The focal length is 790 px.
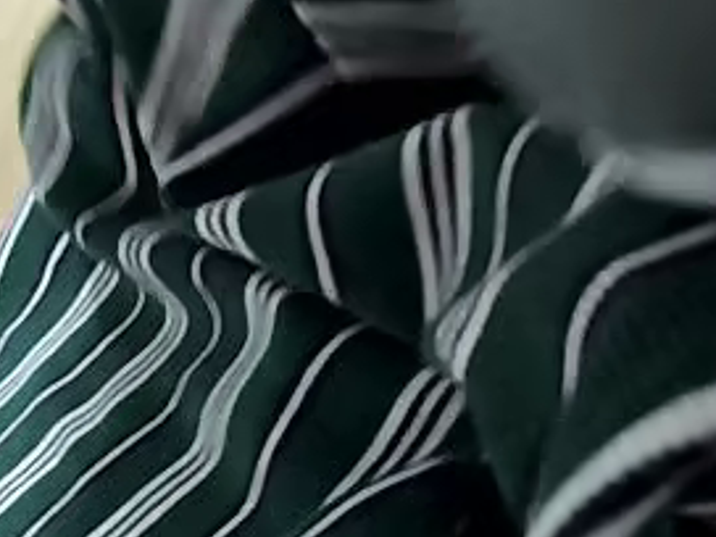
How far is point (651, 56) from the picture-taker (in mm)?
59

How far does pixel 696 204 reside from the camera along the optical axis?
2.43 inches

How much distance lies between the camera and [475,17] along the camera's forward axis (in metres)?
0.075

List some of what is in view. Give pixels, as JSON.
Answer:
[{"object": "bunched cloth", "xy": [567, 535]}]

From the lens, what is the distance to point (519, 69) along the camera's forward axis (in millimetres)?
73

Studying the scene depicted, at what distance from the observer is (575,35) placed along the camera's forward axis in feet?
0.209

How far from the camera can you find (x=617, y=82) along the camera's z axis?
63 mm

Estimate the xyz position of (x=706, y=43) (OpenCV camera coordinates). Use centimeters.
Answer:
(2.4, -1.6, 5.5)

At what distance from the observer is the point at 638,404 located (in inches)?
2.33

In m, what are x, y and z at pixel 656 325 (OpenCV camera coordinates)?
(0.024, 0.004, 0.061)

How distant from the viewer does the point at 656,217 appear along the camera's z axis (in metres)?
0.065
